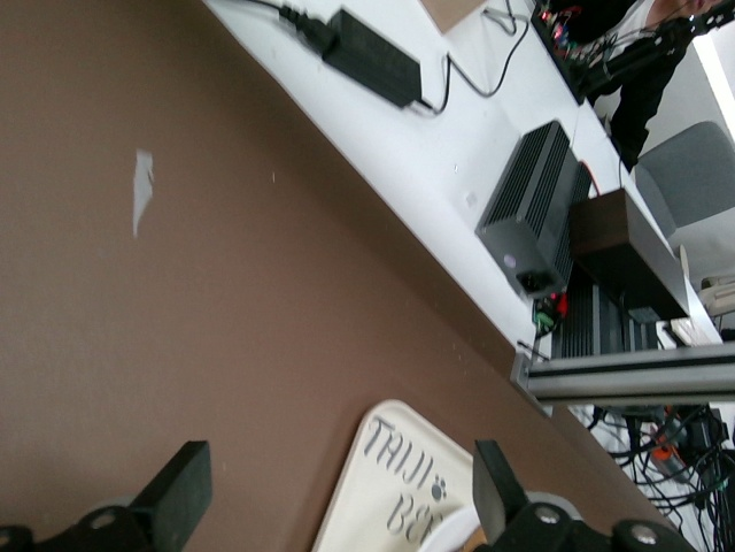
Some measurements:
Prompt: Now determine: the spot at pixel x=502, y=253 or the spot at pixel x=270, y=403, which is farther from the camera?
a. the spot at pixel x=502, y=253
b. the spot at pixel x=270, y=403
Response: a. the spot at pixel x=502, y=253

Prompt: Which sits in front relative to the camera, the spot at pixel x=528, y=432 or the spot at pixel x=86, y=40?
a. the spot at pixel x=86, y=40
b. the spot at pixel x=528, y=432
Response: a. the spot at pixel x=86, y=40

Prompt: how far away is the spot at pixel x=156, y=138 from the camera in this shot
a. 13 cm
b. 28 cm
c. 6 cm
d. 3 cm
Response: b. 28 cm

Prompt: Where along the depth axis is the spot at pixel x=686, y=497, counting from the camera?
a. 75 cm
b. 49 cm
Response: a. 75 cm

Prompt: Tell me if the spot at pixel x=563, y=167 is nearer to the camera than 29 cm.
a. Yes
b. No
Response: b. No

